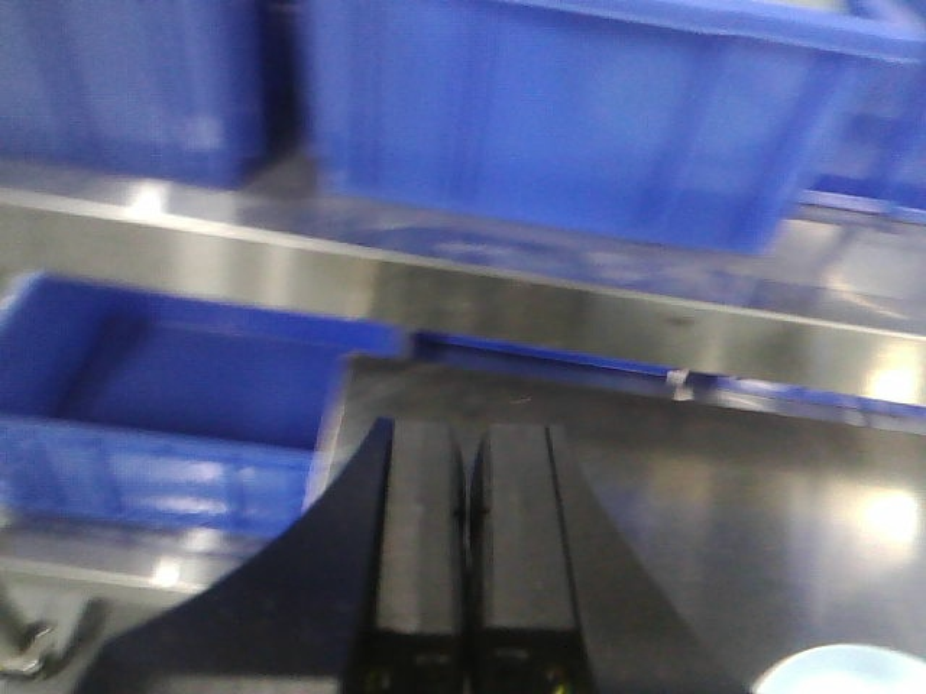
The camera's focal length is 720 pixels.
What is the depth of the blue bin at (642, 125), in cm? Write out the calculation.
True size ≈ 31.5 cm
Endpoints: (311, 125), (838, 125)
Size in the image = 838 - 311 = 527 px
Distance = focal length × true size / size in the image = 720 × 31.5 / 527 = 43.0 cm
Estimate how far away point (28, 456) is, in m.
0.744
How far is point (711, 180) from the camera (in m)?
0.464
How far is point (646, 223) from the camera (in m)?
0.487
